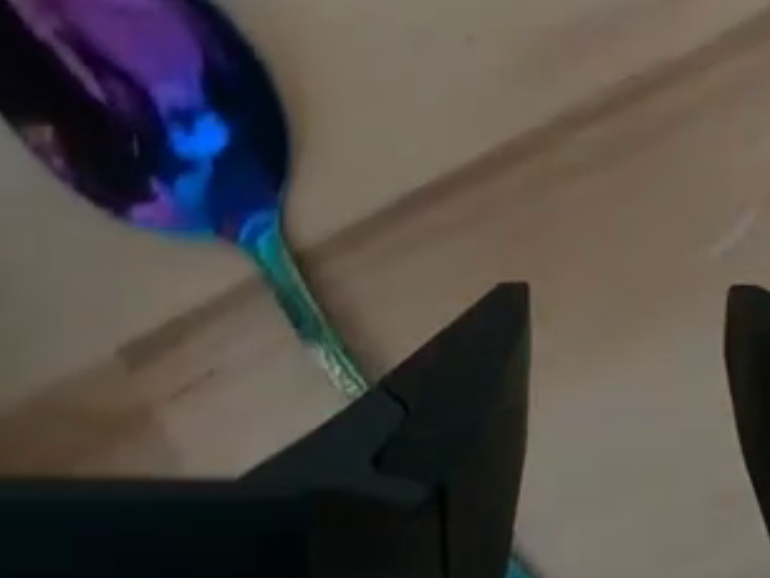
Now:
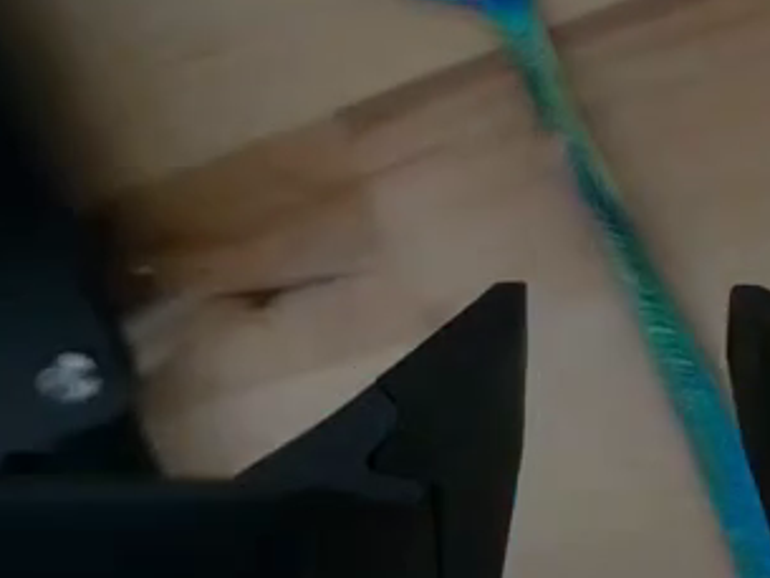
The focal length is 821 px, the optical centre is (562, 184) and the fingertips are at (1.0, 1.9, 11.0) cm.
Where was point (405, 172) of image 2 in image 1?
[188, 395]
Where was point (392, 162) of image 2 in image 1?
[175, 388]
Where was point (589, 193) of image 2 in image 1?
[348, 388]
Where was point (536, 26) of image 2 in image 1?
[283, 252]
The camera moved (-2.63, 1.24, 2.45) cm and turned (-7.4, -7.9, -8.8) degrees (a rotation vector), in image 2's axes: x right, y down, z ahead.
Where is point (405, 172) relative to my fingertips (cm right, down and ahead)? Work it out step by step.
In image 1: (188, 395)
Lens distortion: small
Corrected for the turn = (188, 395) rotated by (7.4, 7.9, 8.8) degrees = (305, 231)
Shift in x = 305 - 405 = -100 px
Pixels from centre = 305 - 562 = -257 px
Depth = (focal length × move right - pixels from centre × move ahead) / shift = (821 × (-2.63) - (-257) × 2.45) / (-100) = (-2159.23 - (-629.65)) / (-100) = -1529.58 / (-100) = 15.3 cm
Right of the camera = (x - centre x) × depth / focal length = (405 - 562) × 15.3 / 821 = -2.9 cm
Down from the camera = (y - centre y) × depth / focal length = (172 - 184) × 15.3 / 821 = -0.2 cm
From the fingertips = (right, down, depth) - fingertips = (-2.9, -0.2, 15.3) - (1.0, 1.9, 11.0) = (-3.9, -2.1, 4.3) cm
Would closing now pinch that exact spot? no
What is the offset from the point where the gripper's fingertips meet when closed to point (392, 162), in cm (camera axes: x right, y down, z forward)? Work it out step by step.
In image 1: (175, 388)
Lens distortion: small
Corrected for the turn = (175, 388) rotated by (7.4, 7.9, 8.8) degrees = (295, 222)
Shift in x = 295 - 392 = -97 px
Pixels from centre = 295 - 562 = -267 px
Depth = (focal length × move right - pixels from centre × move ahead) / shift = (821 × (-2.63) - (-267) × 2.45) / (-97) = (-2159.23 - (-654.15)) / (-97) = -1505.08 / (-97) = 15.5 cm
Right of the camera = (x - centre x) × depth / focal length = (392 - 562) × 15.5 / 821 = -3.2 cm
Down from the camera = (y - centre y) × depth / focal length = (162 - 184) × 15.5 / 821 = -0.4 cm
From the fingertips = (right, down, depth) - fingertips = (-3.2, -0.4, 15.5) - (1.0, 1.9, 11.0) = (-4.2, -2.3, 4.5) cm
Would closing now pinch that exact spot? no
